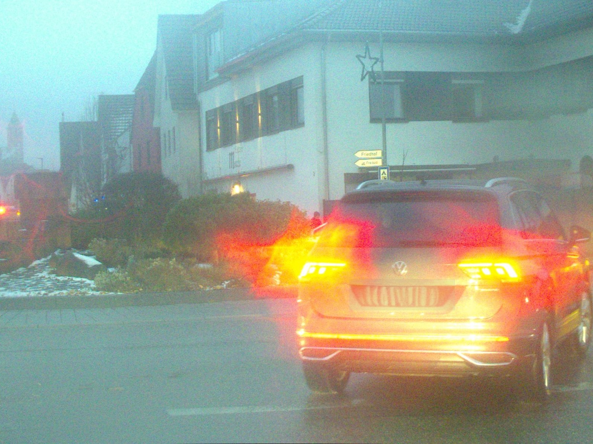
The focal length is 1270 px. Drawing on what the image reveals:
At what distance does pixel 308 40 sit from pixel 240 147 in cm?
1021

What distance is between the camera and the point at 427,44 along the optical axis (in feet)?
142

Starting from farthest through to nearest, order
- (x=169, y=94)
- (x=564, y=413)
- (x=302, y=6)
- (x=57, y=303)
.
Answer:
(x=169, y=94)
(x=302, y=6)
(x=57, y=303)
(x=564, y=413)

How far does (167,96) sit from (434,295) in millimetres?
60010

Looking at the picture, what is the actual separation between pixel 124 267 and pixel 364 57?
23393 millimetres

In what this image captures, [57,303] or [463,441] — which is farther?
[57,303]

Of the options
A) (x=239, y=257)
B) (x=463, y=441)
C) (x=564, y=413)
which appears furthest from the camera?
(x=239, y=257)

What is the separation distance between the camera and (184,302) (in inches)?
678

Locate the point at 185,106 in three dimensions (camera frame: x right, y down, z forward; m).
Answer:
(-5.29, -5.51, 60.56)

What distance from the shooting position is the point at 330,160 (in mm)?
42094

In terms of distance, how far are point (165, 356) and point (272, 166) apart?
35.8m

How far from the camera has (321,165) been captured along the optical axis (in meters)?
42.8

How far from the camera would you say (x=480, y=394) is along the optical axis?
8.38 m

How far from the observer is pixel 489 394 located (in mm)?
8347

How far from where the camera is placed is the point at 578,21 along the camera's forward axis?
40583 mm

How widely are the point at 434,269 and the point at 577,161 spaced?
3449 cm

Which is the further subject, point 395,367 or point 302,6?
point 302,6

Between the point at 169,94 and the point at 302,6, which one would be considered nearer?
the point at 302,6

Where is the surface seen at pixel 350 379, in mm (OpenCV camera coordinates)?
(367, 1058, 8601)

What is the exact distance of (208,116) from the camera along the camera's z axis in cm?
6094

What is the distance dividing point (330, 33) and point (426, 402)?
34019mm

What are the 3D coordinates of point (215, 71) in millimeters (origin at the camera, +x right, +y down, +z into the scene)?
(-3550, -6548, 55645)

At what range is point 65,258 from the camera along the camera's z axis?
64.6 ft
